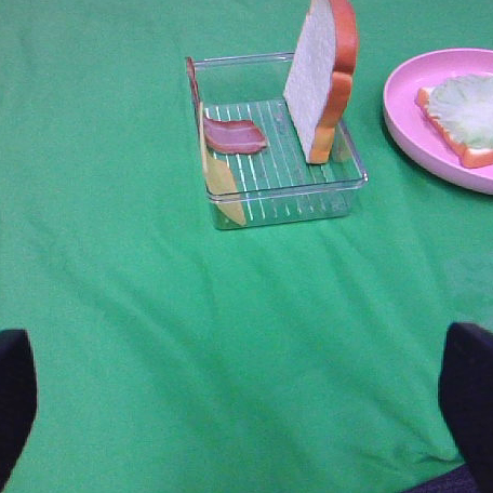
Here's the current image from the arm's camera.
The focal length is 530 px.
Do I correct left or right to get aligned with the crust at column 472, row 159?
right
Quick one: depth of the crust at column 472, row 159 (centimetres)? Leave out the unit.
49.5
